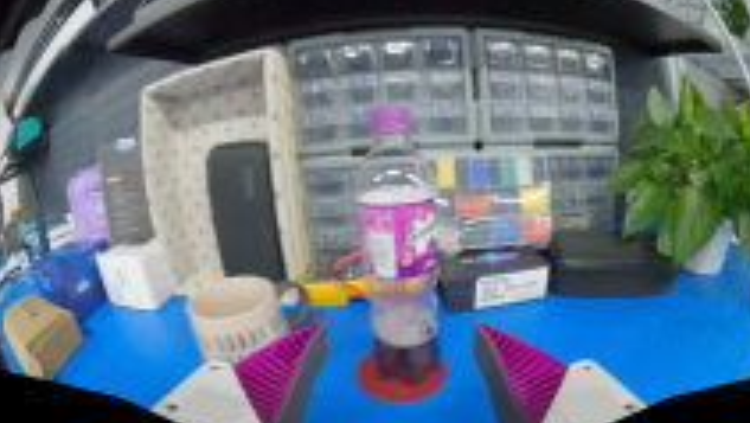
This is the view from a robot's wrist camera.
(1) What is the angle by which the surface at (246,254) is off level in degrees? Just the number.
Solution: 88
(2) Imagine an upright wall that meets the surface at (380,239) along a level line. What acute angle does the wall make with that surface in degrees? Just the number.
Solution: 1
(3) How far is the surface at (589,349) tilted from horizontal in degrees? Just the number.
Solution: 0
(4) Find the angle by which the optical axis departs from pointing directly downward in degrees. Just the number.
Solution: 76
